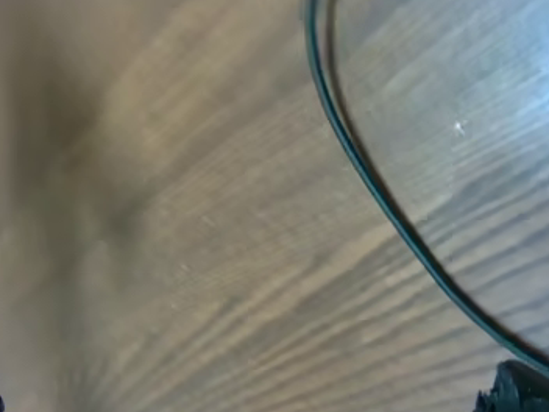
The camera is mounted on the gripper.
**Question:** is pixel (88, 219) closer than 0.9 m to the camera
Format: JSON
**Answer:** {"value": true}

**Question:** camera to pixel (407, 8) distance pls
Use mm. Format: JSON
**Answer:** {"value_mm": 200}

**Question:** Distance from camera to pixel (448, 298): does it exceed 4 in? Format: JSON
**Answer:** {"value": true}

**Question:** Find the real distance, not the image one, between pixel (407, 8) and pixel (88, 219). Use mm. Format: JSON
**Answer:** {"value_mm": 291}

